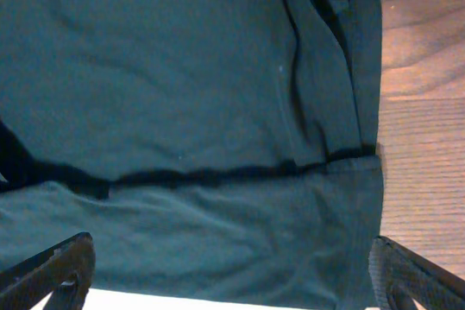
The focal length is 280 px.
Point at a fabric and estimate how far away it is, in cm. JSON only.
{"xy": [144, 90], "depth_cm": 23.1}
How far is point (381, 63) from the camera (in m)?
0.191
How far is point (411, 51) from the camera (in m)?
0.185
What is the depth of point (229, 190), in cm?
23.4
